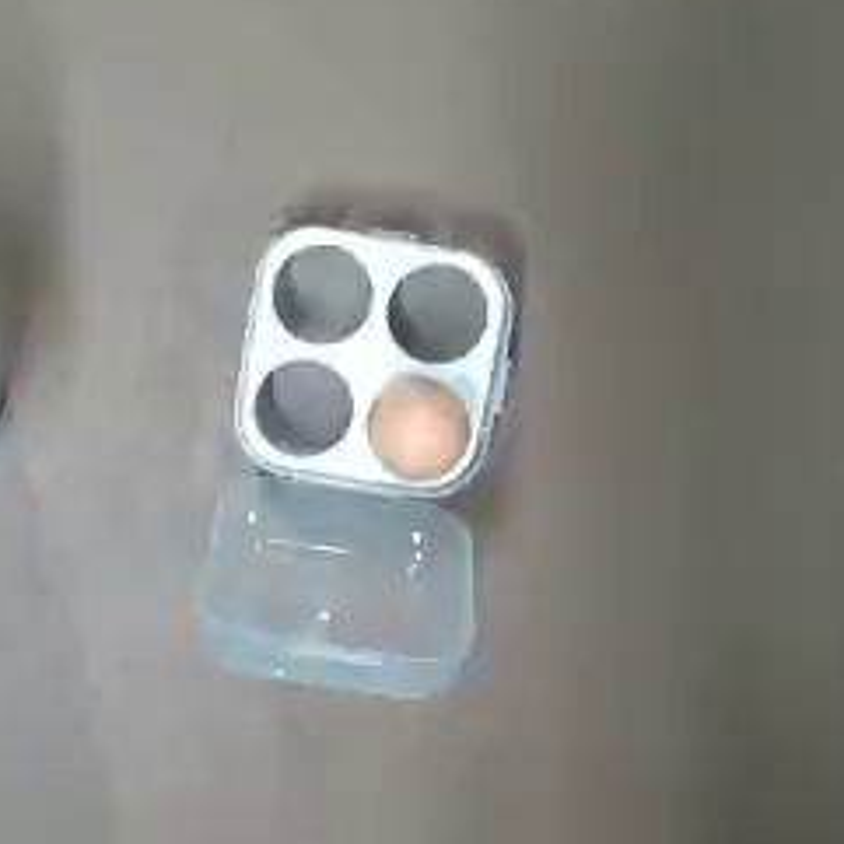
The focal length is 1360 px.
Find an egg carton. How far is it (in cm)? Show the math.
Position in the image: (358, 309)
Endpoints: (247, 342), (507, 382)
Size in the image = √((507 − 247)² + (382 − 342)²) = 263 px
Actual size ≈ 10.7 cm
Distance from the camera = focal length × actual size / size in the image = 1360 × 10.7 / 263 = 55.3 cm
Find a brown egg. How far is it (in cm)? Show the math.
Position in the image: (422, 425)
Endpoints: (418, 379), (418, 481)
Size in the image = 481 − 379 = 102 px
Actual size ≈ 4.1 cm
Distance from the camera = focal length × actual size / size in the image = 1360 × 4.1 / 102 = 54.7 cm
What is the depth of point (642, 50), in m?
0.55
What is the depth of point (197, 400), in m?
0.59
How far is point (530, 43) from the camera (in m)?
0.55
